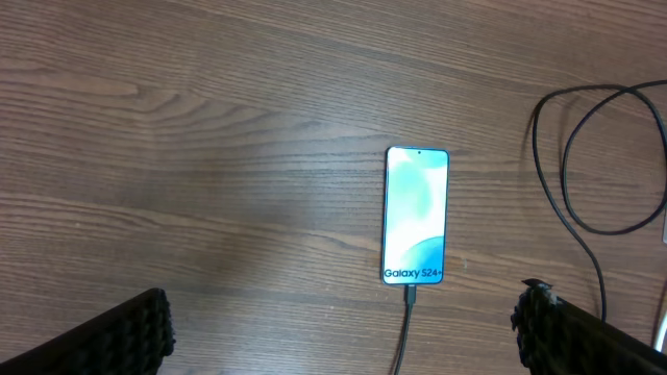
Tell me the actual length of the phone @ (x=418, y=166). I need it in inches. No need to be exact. 6
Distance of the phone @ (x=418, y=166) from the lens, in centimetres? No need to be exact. 39
